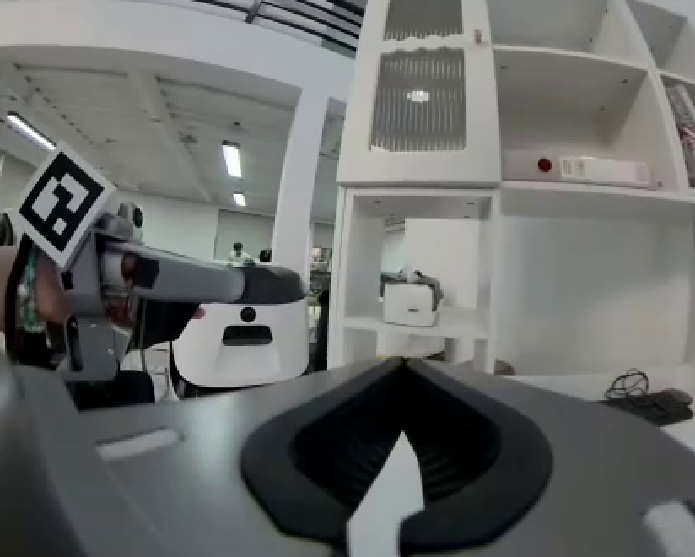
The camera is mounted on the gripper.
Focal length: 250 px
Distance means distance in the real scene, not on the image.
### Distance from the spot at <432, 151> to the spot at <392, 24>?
0.361 meters

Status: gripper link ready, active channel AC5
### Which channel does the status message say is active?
AC5

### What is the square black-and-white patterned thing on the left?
A printed fiducial marker

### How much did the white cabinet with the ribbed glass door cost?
The photo doesn't show what the cabinet cost, so I can't tell.

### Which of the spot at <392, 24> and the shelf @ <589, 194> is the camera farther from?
the spot at <392, 24>

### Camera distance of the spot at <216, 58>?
1.375 meters

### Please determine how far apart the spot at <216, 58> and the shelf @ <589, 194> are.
2.248 meters

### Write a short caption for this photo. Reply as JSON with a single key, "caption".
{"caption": "A wrist-level view past a dark gripper towards white shelving in a bright room"}

